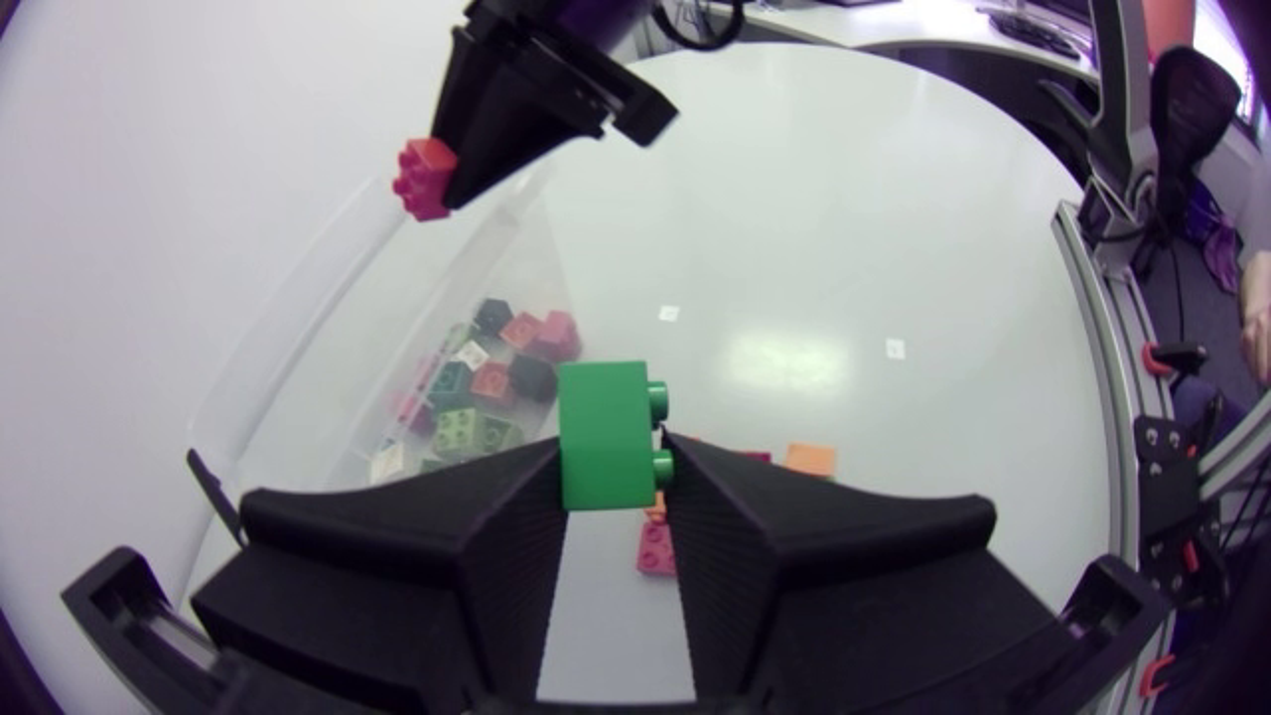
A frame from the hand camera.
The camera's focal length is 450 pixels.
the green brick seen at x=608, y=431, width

I'd put it at 1.9 centimeters.

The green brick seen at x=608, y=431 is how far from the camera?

I'd estimate 8.8 centimeters.

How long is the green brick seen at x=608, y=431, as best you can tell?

close to 3.0 centimeters

